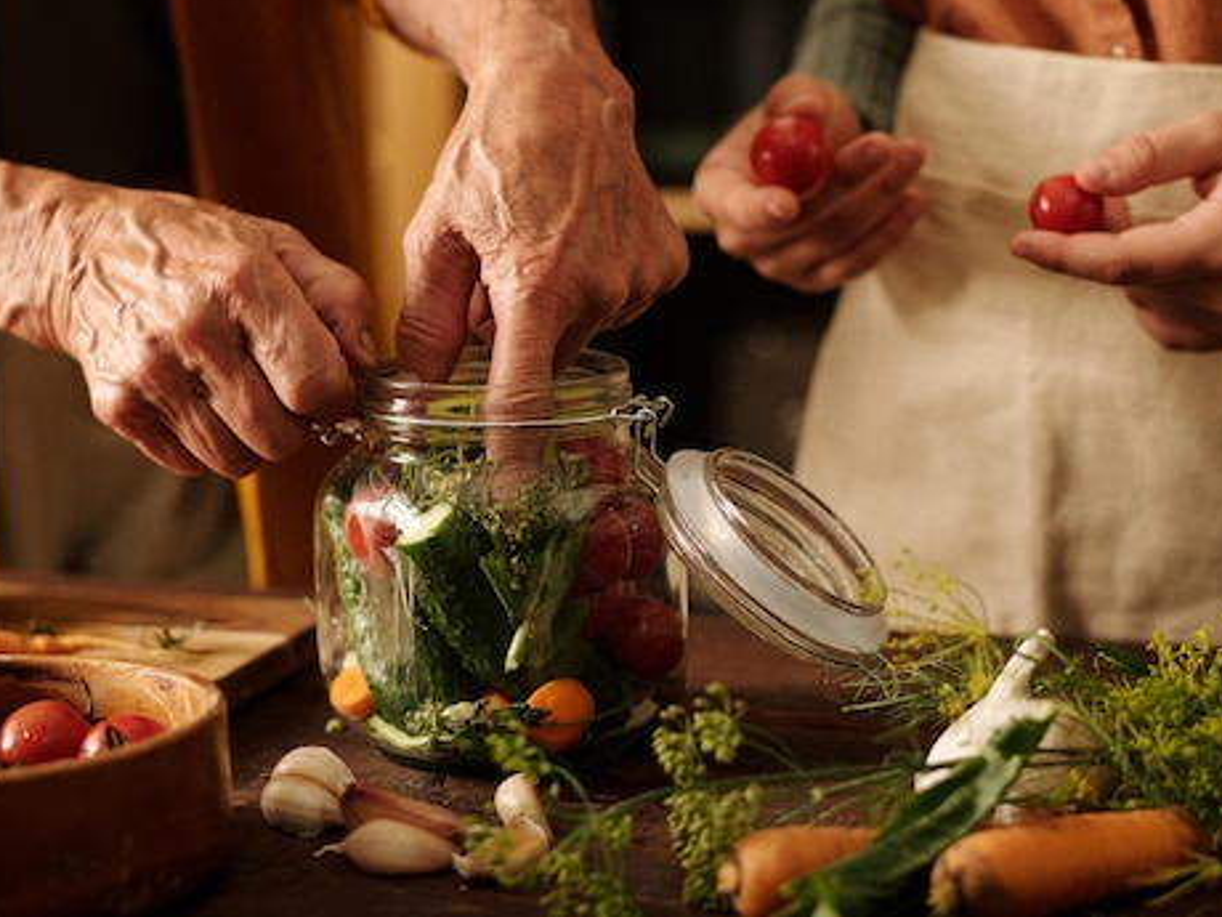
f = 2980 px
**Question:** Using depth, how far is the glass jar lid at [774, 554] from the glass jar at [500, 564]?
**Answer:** 10.2 centimetres.

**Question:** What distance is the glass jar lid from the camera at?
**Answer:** 104.1 centimetres.

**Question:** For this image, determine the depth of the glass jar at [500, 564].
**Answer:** 100.4 centimetres.

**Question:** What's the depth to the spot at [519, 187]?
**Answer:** 109.7 centimetres.

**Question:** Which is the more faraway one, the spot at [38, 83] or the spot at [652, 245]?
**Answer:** The spot at [38, 83].

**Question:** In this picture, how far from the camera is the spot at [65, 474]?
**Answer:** 155.9 centimetres.

